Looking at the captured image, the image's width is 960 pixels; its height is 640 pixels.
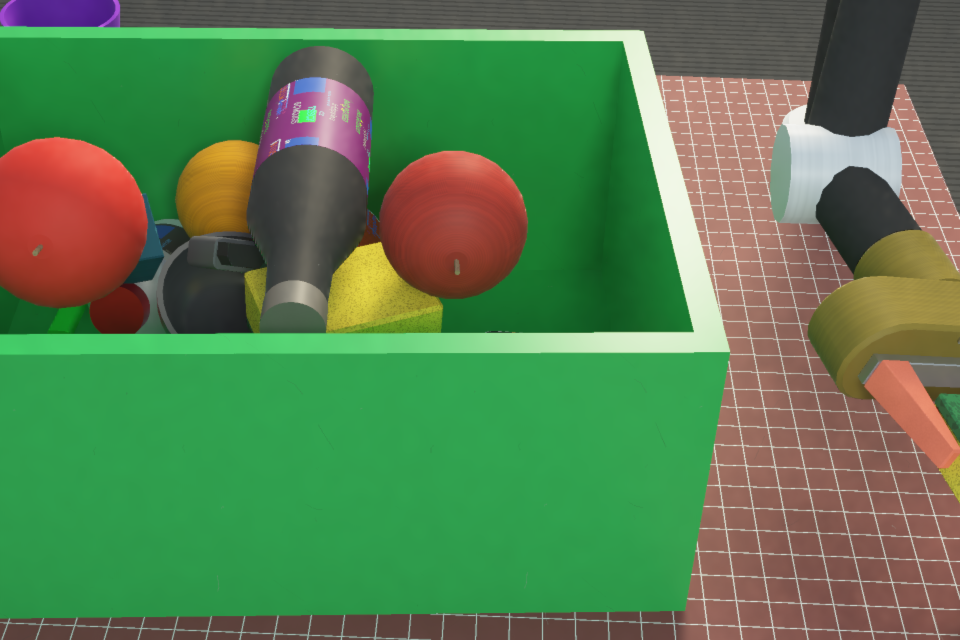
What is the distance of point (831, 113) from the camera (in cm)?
77.1

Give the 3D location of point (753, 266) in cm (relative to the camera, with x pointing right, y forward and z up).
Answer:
(18.3, 95.1, 3.6)

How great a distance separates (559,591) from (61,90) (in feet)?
1.374

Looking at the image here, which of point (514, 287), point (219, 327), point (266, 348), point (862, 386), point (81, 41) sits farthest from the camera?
point (514, 287)

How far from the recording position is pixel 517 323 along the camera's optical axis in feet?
2.925

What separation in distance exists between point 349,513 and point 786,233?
17.54 inches

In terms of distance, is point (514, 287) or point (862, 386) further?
point (514, 287)

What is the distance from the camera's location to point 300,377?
0.611 meters

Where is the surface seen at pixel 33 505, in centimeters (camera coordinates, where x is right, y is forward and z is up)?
(-20.6, 65.4, -8.6)

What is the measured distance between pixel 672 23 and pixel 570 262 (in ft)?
7.539

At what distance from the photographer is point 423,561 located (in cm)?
68.7

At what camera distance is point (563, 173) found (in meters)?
0.891

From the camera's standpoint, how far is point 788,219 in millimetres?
778

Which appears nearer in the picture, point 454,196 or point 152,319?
point 454,196

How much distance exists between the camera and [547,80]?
849 millimetres

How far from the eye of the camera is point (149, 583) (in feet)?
2.263

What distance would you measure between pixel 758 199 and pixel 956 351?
0.357 meters
